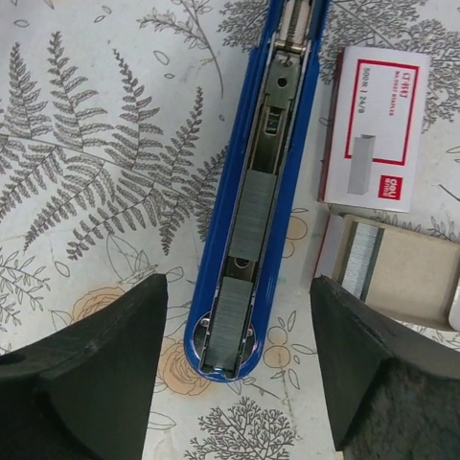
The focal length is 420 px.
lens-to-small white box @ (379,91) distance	18 cm
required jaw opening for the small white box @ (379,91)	4 cm
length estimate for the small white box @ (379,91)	7 cm
